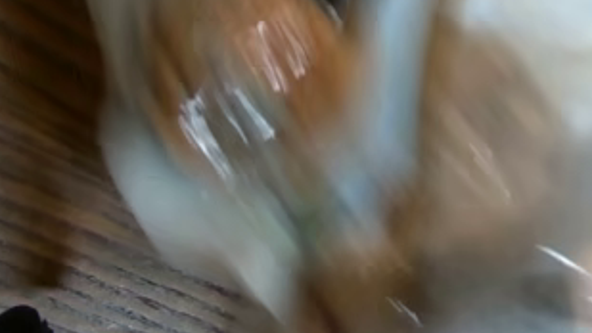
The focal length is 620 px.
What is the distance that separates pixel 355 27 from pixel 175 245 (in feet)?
0.165

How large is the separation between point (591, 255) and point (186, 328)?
0.266ft

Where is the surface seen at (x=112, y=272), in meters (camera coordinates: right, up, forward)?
(-0.033, -0.019, 0.114)

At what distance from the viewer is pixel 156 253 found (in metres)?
0.114

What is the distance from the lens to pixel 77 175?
0.353ft

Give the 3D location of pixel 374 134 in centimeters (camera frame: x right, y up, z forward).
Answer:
(1.4, 0.6, 10.9)

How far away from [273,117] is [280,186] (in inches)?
0.49

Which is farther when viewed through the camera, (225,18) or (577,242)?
(577,242)

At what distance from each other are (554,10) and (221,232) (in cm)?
7.2

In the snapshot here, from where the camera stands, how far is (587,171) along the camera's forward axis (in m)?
0.121

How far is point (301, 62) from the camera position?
10.2cm

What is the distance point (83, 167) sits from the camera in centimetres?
10.7

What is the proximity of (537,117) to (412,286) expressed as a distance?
39 millimetres

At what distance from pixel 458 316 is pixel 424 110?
0.135 feet

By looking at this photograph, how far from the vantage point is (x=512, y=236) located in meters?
0.119

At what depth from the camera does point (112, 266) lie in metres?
0.113

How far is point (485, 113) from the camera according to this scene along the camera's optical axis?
0.112 metres

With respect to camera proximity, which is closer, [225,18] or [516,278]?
[225,18]

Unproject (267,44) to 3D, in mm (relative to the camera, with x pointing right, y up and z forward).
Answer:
(-5, 20, 100)

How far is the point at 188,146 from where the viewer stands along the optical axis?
4.07 inches
